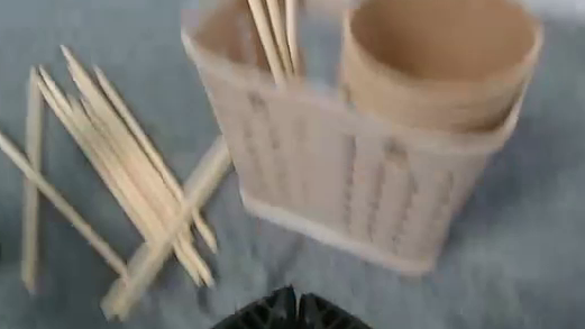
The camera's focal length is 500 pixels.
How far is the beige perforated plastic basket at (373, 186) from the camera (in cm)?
23.6
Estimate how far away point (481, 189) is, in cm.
36.1
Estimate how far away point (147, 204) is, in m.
0.354
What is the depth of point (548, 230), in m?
0.345
